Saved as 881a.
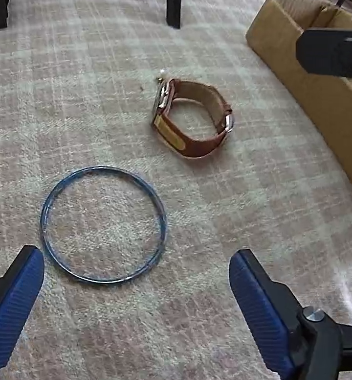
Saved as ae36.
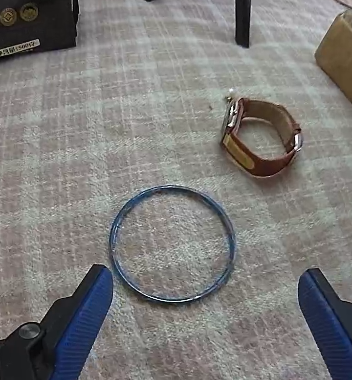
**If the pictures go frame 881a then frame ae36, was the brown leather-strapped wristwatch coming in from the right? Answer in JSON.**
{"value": "no"}

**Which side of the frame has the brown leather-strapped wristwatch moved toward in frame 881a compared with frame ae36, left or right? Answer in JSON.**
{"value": "left"}

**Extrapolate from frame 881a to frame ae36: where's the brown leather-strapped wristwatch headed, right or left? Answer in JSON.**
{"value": "right"}

